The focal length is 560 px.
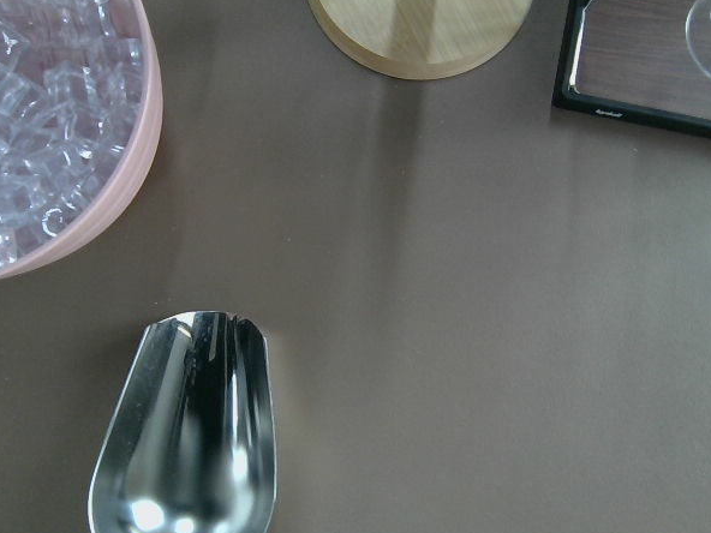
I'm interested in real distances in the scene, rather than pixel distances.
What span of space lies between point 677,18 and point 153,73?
31.9 cm

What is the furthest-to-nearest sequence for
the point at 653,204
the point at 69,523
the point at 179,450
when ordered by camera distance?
the point at 653,204
the point at 69,523
the point at 179,450

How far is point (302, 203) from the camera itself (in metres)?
0.344

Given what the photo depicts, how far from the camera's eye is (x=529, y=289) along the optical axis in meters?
0.340

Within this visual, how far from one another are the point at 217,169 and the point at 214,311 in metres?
0.088

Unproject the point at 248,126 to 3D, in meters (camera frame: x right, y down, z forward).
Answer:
(-0.067, -0.088, 0.349)

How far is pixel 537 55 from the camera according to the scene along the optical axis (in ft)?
1.165

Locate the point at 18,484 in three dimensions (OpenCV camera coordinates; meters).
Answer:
(-0.198, 0.128, 0.325)

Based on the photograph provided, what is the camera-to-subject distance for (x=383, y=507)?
1.069ft

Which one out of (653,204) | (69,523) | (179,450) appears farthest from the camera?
(653,204)

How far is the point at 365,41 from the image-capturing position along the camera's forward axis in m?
0.344

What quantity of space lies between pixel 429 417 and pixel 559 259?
0.125 m

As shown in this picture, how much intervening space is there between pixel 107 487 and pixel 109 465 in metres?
0.012

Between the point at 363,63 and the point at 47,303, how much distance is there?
9.61 inches

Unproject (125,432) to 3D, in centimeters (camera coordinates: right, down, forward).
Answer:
(-12.4, 9.0, 30.1)

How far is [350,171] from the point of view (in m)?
0.347

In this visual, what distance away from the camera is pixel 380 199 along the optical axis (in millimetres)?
345

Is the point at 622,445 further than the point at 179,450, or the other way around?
the point at 622,445

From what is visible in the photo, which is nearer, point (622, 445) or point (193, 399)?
point (193, 399)

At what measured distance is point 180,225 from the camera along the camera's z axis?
0.343 metres

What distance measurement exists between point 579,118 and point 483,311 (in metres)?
0.138

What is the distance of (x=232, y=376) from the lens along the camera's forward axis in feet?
1.033
